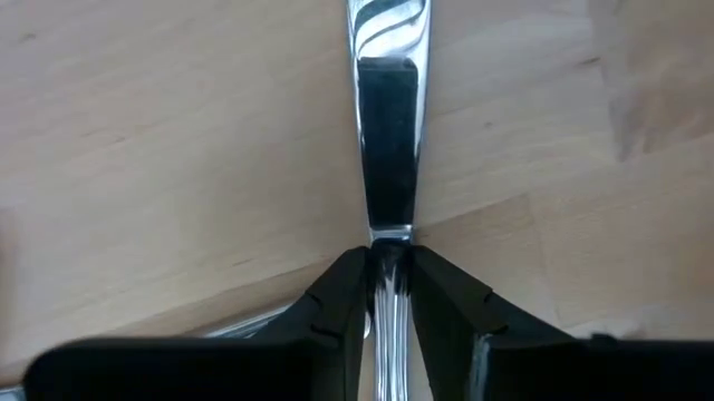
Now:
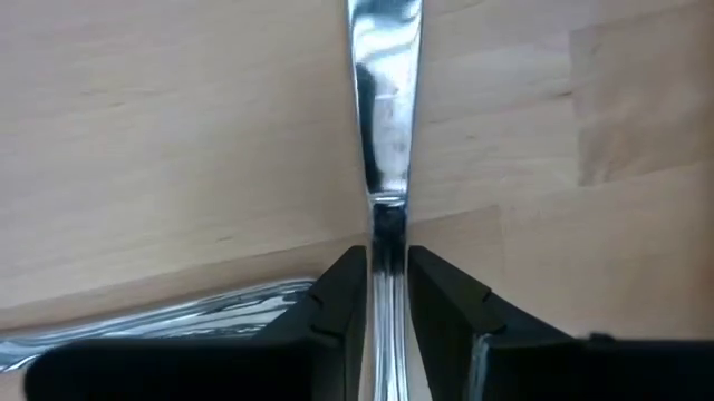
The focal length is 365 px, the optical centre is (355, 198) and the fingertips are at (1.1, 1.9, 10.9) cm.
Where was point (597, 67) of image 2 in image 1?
[621, 28]
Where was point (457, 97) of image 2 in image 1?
[468, 80]
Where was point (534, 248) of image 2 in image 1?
[575, 238]
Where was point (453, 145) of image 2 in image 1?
[469, 134]
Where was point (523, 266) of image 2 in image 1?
[565, 259]
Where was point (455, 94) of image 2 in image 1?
[465, 77]
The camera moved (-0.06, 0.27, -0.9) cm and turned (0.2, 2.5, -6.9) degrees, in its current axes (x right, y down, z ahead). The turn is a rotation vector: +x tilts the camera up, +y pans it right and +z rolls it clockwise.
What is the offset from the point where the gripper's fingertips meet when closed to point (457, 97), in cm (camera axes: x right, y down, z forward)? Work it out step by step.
Same point in image 1: (468, 80)
Lens distortion: small
Corrected for the turn = (468, 80) rotated by (-0.2, -2.5, 6.9) degrees = (464, 96)
Shift in x = 464 - 457 = 7 px, too small to triangulate
Depth by eye: about 10.7 cm
Right of the camera = (x - centre x) * depth / focal length = (457 - 355) * 10.7 / 365 = 3.0 cm
Down from the camera = (y - centre y) * depth / focal length = (97 - 198) * 10.7 / 365 = -3.0 cm
From the fingertips = (right, down, depth) - fingertips = (3.0, -3.0, 10.7) - (1.1, 1.9, 10.9) = (1.9, -4.9, -0.2) cm
Between the fingers? no
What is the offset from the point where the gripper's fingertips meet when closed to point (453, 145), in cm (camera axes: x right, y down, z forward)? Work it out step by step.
Same point in image 1: (469, 134)
Lens distortion: small
Corrected for the turn = (469, 134) rotated by (-0.2, -2.5, 6.9) degrees = (458, 149)
Shift in x = 458 - 453 = 5 px, too small to triangulate
Depth by eye: about 11.0 cm
Right of the camera = (x - centre x) * depth / focal length = (453 - 355) * 11.0 / 365 = 3.0 cm
Down from the camera = (y - centre y) * depth / focal length = (145 - 198) * 11.0 / 365 = -1.6 cm
From the fingertips = (right, down, depth) - fingertips = (3.0, -1.6, 11.0) - (1.1, 1.9, 10.9) = (1.9, -3.5, 0.1) cm
Between the fingers? no
